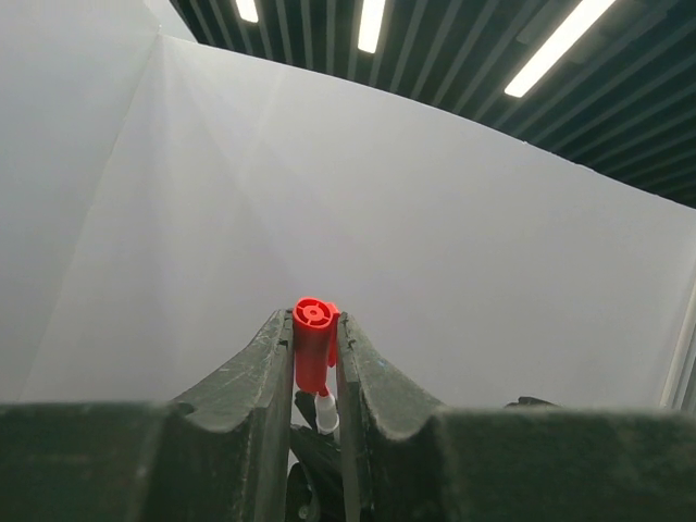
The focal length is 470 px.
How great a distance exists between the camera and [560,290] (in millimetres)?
798

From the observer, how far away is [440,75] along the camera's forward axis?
3.358 m

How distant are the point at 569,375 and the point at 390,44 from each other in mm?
2953

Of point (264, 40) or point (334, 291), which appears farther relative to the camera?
point (264, 40)

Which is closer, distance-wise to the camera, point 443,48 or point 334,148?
point 334,148

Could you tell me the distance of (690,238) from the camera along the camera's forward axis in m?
0.826

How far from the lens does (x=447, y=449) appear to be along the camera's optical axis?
32 mm

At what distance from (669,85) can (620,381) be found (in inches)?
101.54

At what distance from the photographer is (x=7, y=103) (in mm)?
564

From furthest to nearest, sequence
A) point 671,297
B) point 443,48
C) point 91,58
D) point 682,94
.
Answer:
1. point 443,48
2. point 682,94
3. point 671,297
4. point 91,58

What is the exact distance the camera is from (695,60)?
8.079 ft

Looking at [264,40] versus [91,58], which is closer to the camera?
[91,58]

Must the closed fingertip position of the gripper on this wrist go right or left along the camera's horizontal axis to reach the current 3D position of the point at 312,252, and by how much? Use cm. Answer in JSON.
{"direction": "left", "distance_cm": 4.9}

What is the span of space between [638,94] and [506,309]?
2.703m

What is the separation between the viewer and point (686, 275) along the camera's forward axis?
0.819 meters

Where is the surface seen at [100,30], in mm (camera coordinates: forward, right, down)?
(693, -378, -351)

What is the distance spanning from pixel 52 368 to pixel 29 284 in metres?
0.155

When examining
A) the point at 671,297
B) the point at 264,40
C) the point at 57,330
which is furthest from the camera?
the point at 264,40

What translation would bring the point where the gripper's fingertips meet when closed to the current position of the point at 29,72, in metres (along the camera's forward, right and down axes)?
(0.438, -0.405, -0.266)

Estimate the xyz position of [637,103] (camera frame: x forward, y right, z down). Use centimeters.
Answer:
(290.1, 173.3, -94.2)

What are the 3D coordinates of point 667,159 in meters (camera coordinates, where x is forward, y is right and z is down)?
(3.295, 2.163, -0.690)

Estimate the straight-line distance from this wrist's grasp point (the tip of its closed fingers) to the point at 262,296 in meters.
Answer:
0.636

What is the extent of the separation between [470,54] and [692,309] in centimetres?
266.6

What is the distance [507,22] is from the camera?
8.859ft

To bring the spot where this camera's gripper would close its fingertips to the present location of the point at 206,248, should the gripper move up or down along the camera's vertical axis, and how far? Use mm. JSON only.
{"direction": "up", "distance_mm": 40}

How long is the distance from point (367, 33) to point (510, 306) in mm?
2792

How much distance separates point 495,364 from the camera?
778 mm
